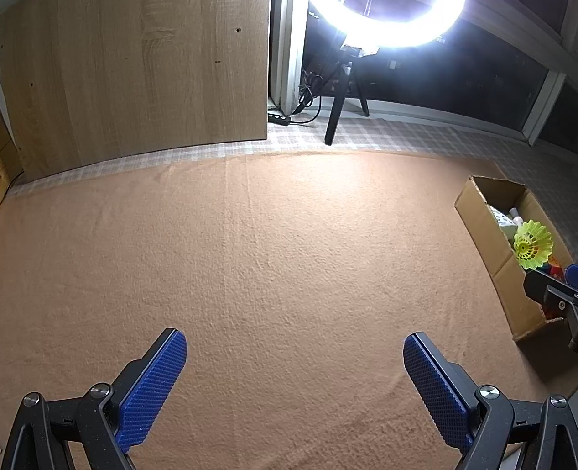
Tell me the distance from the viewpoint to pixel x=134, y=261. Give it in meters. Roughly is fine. 0.31 meters
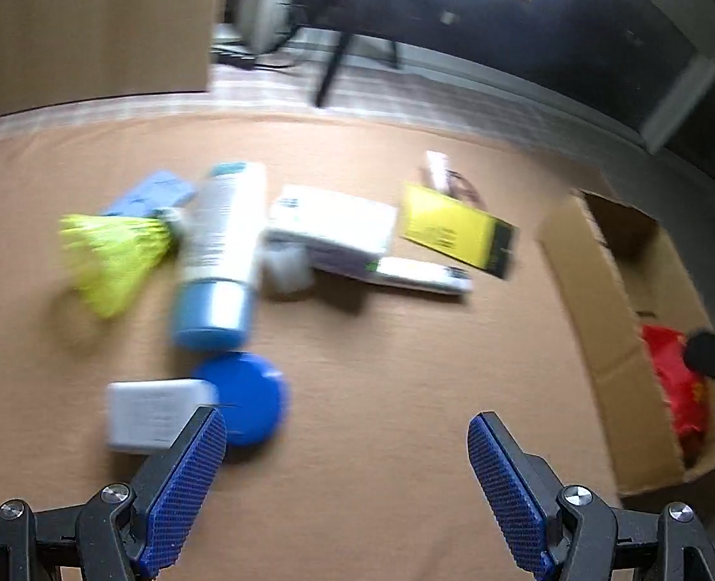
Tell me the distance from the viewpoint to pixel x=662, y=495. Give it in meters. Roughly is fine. 0.23 meters
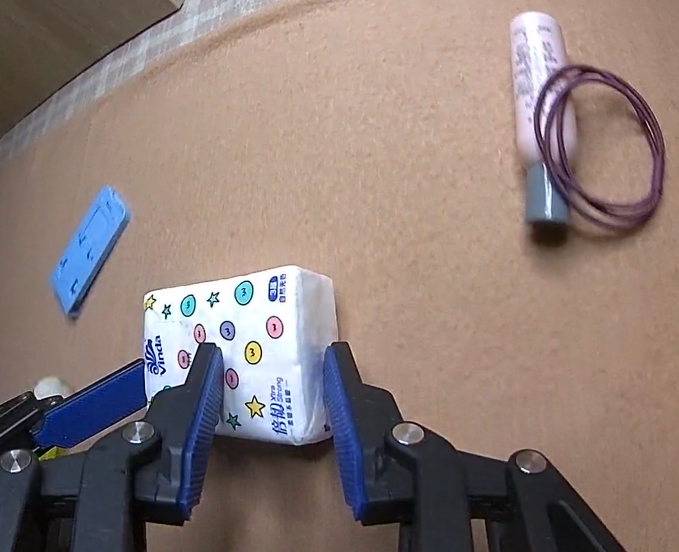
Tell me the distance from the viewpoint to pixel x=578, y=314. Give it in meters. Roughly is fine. 0.11 meters
